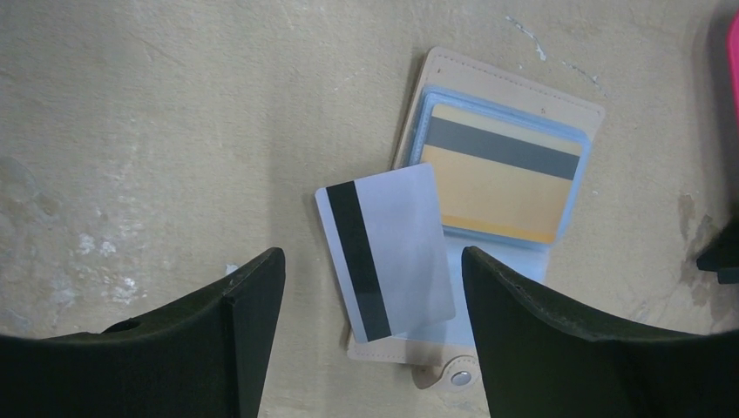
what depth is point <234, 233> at 17.3 cm
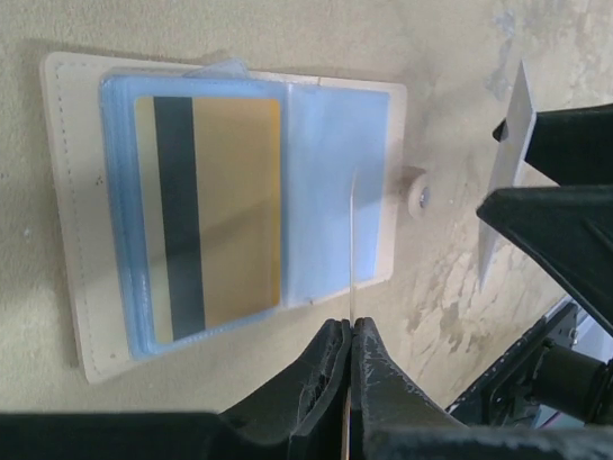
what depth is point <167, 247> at 18.5 cm
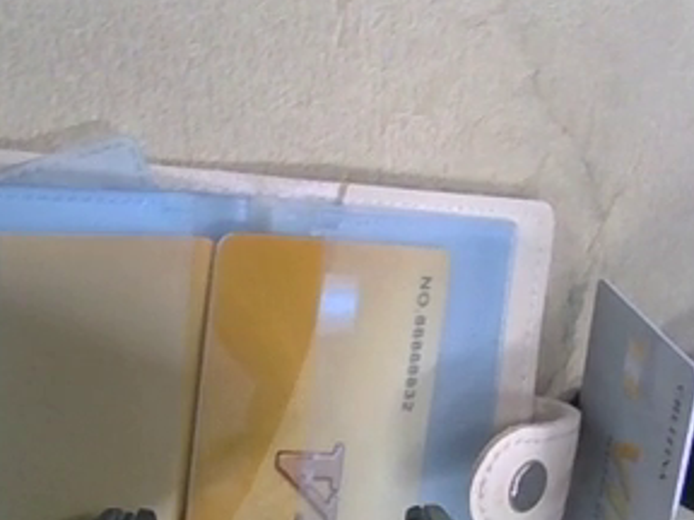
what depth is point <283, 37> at 16.8 cm
